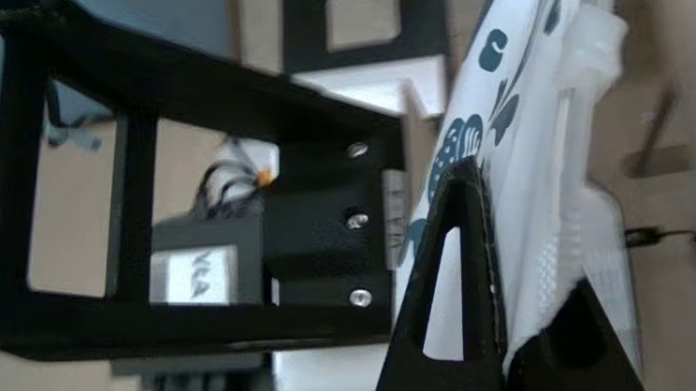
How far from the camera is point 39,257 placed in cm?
141.8

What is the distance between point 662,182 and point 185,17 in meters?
0.879

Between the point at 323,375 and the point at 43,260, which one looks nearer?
the point at 323,375

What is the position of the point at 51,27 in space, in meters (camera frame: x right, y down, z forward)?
(-0.074, -0.043, 0.165)

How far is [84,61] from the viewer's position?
182mm

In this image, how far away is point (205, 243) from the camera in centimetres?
48.7

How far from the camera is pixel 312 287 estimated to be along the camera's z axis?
0.780ft

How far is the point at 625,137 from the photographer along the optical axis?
3.262 feet

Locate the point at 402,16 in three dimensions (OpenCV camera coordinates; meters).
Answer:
(0.048, -0.155, 0.521)

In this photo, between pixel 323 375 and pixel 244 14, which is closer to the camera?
pixel 323 375

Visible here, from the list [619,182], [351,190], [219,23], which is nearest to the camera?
[351,190]

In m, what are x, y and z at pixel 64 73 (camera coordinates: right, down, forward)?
(-0.079, -0.035, 0.183)

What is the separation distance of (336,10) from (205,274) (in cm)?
25.6

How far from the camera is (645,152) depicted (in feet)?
3.104

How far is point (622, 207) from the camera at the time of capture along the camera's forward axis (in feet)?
3.173

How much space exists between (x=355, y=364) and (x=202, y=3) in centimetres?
105.3

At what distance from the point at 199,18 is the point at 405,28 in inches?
29.14

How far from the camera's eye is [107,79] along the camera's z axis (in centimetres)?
19.4

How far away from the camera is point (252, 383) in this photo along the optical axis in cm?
48.0

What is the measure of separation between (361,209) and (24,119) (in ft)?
0.372

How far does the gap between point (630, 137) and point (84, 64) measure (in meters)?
0.986

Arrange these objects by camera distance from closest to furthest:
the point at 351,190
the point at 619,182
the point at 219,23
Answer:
the point at 351,190 < the point at 619,182 < the point at 219,23
